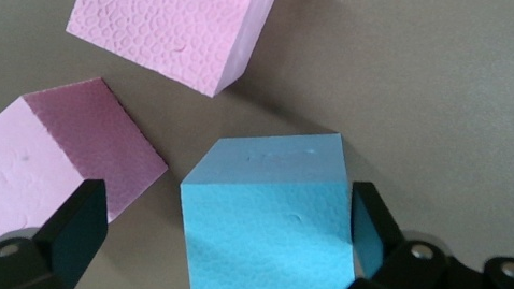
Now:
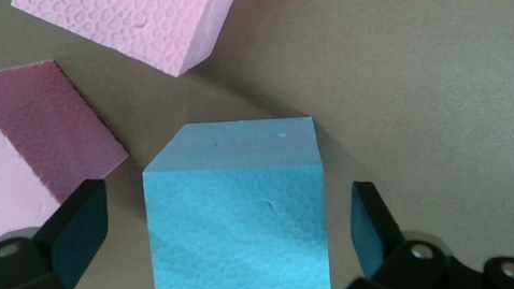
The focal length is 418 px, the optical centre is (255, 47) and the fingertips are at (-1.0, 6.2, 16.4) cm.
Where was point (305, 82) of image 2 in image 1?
[334, 100]
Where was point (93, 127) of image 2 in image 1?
[136, 141]
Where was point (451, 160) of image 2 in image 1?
[479, 179]
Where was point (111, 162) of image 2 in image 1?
[152, 175]
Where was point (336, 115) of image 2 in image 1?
[363, 132]
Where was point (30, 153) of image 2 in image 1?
[82, 165]
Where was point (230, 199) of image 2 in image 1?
[260, 211]
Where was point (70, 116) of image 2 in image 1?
[116, 131]
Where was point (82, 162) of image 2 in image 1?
[126, 175]
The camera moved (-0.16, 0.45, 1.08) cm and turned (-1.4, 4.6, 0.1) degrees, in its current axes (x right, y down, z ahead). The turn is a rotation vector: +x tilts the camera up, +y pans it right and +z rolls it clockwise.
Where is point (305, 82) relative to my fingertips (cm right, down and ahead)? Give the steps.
Same point in image 1: (334, 100)
Lens distortion: small
Without the rotation = (334, 100) rotated by (1.4, -4.6, -0.1) degrees = (300, 89)
Parallax in y = 89 - 82 = 7 px, too small to triangulate
Estimated depth ~ 19.1 cm
Right of the camera = (x - centre x) * depth / focal length = (305 - 255) * 19.1 / 418 = 2.3 cm
Down from the camera = (y - centre y) * depth / focal length = (82 - 47) * 19.1 / 418 = 1.6 cm
Offset = (right, down, depth) - fingertips = (2.3, 1.6, 19.1) - (-1.0, 6.2, 16.4) = (3.3, -4.6, 2.7) cm
Would closing now pinch that exact spot? no
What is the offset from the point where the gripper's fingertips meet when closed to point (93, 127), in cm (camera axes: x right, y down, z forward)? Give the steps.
Same point in image 1: (136, 141)
Lens distortion: small
Without the rotation = (136, 141) rotated by (1.4, -4.6, -0.1) degrees = (100, 133)
Parallax in x = 100 - 93 = 7 px, too small to triangulate
Estimated depth ~ 18.9 cm
Right of the camera = (x - centre x) * depth / focal length = (93 - 255) * 18.9 / 418 = -7.3 cm
Down from the camera = (y - centre y) * depth / focal length = (127 - 47) * 18.9 / 418 = 3.6 cm
Offset = (right, down, depth) - fingertips = (-7.3, 3.6, 18.9) - (-1.0, 6.2, 16.4) = (-6.3, -2.6, 2.5) cm
Would closing now pinch that exact spot? no
